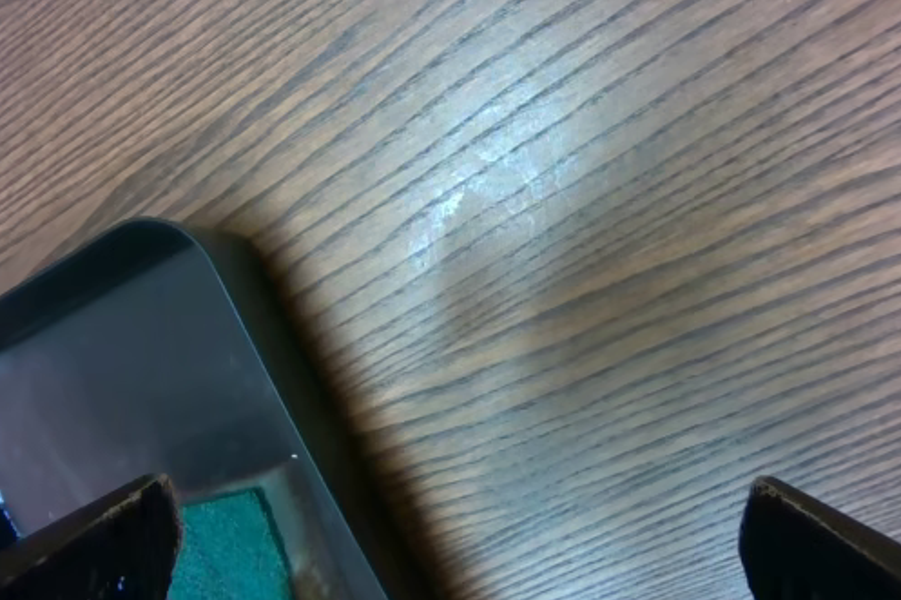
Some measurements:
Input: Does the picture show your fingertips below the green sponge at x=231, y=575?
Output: no
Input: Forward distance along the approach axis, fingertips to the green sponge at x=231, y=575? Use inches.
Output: 3.3
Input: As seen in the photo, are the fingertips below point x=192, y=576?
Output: no
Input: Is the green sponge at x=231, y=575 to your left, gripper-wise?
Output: yes
